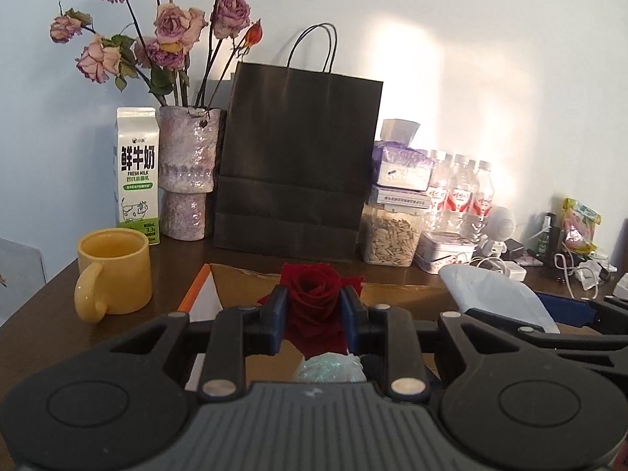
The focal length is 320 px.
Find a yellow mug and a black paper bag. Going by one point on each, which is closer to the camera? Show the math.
Yellow mug: pixel (115, 271), depth ≈ 30.1 cm
Black paper bag: pixel (295, 163), depth ≈ 53.4 cm
Comparison: 30.1 < 53.4
Answer: yellow mug
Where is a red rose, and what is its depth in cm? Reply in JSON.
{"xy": [312, 301], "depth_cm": 14.1}
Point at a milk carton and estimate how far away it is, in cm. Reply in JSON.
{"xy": [137, 176], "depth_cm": 46.1}
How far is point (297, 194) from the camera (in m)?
0.545
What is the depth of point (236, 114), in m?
0.508
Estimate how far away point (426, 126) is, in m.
0.631
